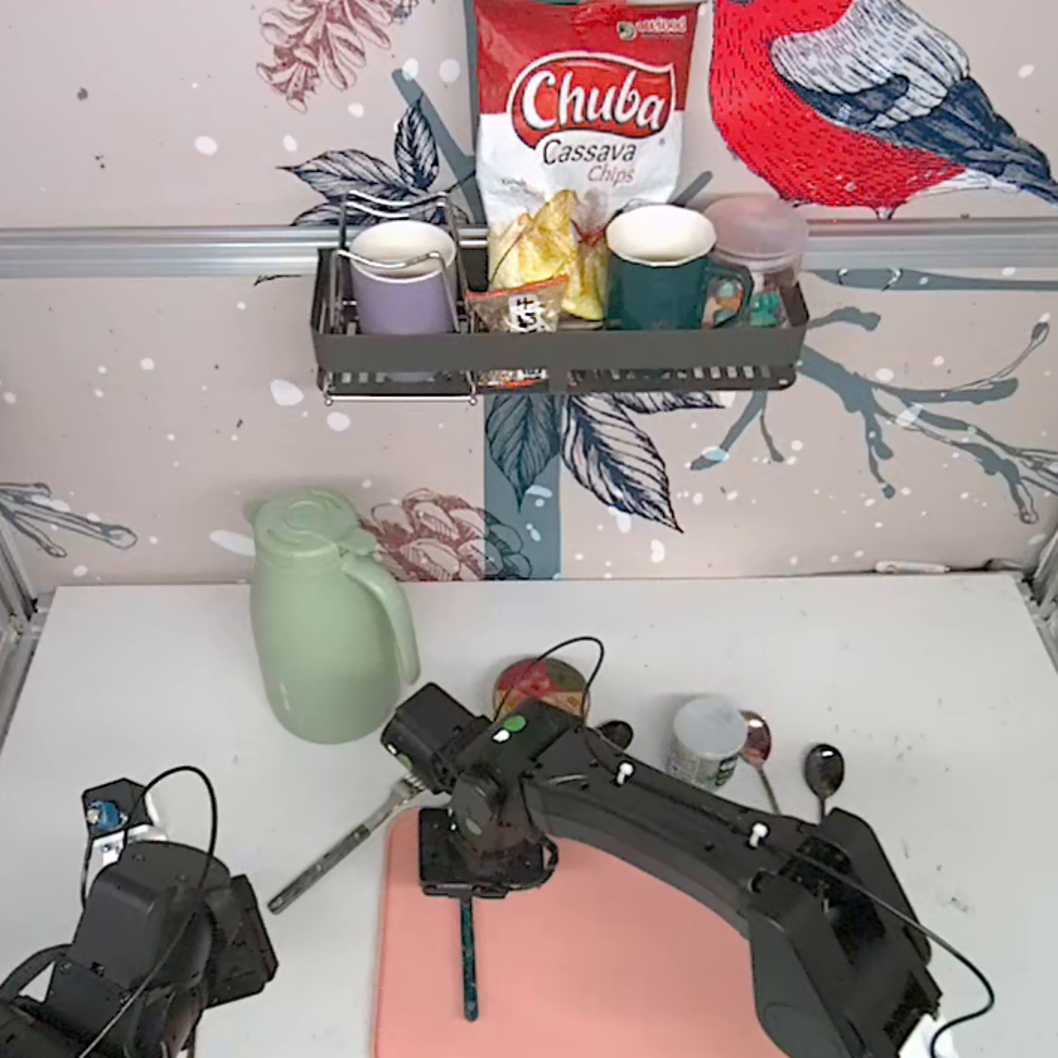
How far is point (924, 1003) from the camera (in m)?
0.624
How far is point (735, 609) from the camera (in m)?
1.232
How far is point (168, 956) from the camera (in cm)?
54.0
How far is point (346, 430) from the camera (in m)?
1.134
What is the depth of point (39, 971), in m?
0.537
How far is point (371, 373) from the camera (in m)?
0.912
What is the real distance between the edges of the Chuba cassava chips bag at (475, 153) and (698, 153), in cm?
18.3
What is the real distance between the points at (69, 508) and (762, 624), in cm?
77.6
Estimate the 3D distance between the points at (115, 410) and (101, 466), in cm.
6.7
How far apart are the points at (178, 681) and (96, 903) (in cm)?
66.0
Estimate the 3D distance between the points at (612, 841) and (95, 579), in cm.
81.8
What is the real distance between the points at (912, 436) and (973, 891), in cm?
49.1
